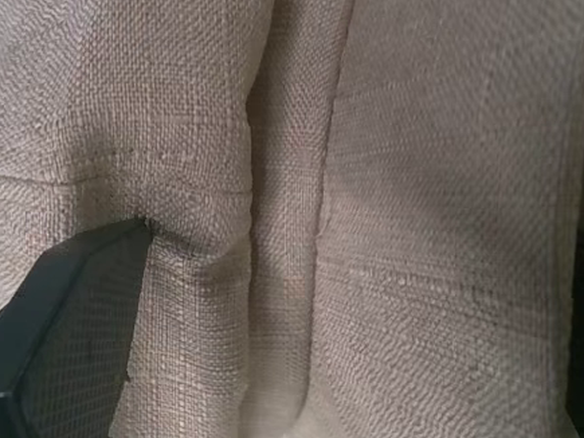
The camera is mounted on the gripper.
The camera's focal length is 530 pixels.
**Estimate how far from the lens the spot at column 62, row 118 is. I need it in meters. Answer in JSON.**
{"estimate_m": 0.089}

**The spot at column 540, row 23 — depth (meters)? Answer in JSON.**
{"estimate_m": 0.071}

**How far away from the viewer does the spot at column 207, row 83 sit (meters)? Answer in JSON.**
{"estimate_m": 0.096}

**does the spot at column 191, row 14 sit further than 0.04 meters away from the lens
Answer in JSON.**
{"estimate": true}

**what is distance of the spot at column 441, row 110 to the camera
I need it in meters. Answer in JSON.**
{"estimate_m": 0.083}

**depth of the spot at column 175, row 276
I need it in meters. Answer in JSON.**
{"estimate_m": 0.102}

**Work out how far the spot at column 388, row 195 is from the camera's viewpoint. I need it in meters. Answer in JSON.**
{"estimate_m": 0.092}

